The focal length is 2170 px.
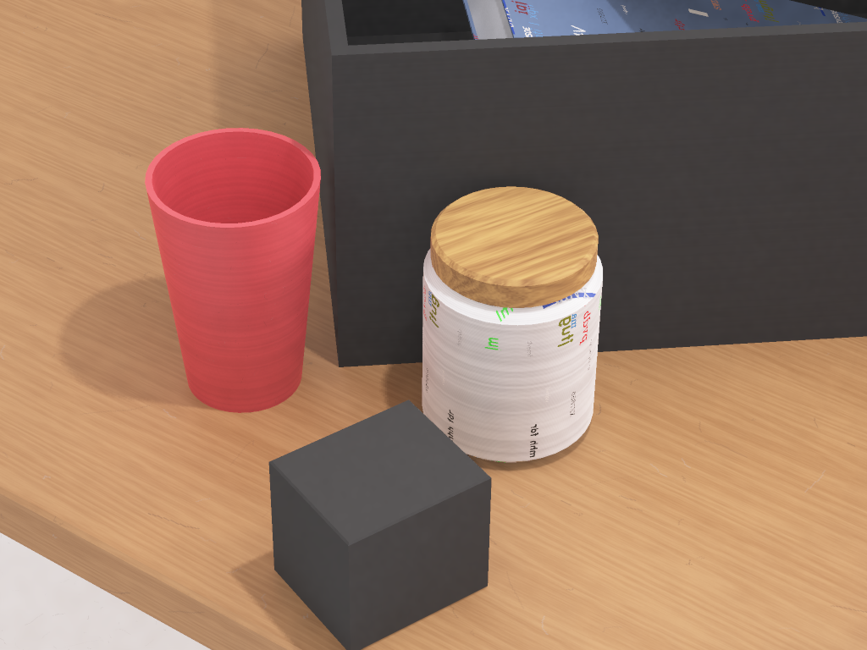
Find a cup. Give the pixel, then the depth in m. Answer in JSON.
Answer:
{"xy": [237, 266], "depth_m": 0.927}

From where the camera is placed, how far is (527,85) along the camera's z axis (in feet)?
3.052

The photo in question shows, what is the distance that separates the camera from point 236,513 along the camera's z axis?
0.939 metres

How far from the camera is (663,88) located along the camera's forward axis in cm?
93.9

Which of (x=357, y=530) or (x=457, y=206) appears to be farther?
(x=457, y=206)

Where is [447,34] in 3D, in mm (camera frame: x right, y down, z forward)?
(8, -167, 1248)

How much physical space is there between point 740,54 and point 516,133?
102 mm

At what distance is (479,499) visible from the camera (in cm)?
87.0

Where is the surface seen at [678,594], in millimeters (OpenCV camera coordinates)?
(102, 112, 903)

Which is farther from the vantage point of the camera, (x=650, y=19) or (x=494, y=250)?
(x=650, y=19)

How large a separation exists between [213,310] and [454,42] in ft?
0.513

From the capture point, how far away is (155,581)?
912 mm

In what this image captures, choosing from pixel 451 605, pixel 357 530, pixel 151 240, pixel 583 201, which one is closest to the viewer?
pixel 357 530

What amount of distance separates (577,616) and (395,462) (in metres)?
0.101

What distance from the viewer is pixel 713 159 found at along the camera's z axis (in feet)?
3.165

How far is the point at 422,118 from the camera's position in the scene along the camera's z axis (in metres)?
0.935

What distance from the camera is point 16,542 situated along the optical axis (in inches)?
86.43

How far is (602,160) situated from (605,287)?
2.81 inches
